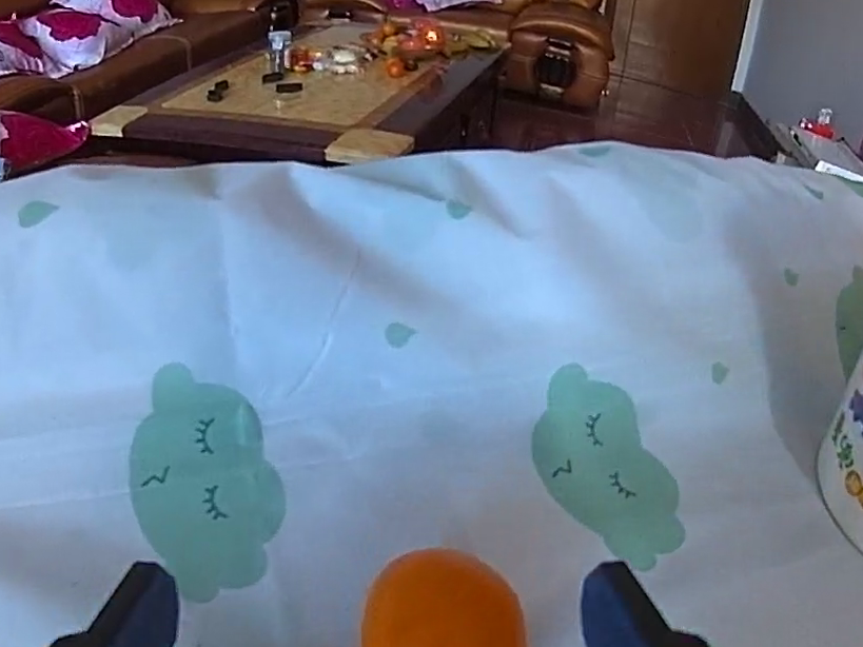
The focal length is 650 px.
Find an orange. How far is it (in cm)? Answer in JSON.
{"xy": [445, 621], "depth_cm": 12.5}
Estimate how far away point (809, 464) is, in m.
0.20
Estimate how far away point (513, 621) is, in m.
0.13
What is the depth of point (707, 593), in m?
0.16
